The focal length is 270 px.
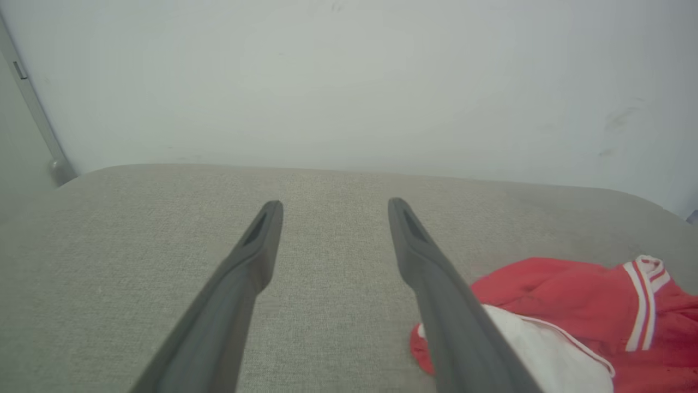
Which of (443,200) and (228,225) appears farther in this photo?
(443,200)

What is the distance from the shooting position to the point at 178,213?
326 millimetres

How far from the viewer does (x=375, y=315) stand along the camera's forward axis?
0.767ft

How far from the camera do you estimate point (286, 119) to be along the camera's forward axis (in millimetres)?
611

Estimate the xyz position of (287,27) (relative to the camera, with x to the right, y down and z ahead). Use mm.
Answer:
(-117, -314, 517)

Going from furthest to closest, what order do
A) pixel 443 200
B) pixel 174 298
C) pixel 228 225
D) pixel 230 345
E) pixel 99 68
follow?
pixel 99 68
pixel 443 200
pixel 228 225
pixel 174 298
pixel 230 345

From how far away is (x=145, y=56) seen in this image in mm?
530

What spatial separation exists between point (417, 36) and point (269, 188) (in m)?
0.426

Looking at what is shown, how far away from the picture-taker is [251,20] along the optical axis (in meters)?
0.508

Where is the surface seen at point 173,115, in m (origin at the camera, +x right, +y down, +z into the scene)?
(-0.392, -0.163, 0.598)

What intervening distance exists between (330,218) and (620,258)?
381 millimetres

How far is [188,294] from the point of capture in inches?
9.24

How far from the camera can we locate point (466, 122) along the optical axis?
636 millimetres

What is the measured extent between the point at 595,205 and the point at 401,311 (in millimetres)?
450

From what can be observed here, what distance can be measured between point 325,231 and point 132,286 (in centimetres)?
19.3

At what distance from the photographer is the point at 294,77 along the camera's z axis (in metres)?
0.566

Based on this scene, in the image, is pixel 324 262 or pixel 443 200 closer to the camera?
pixel 324 262
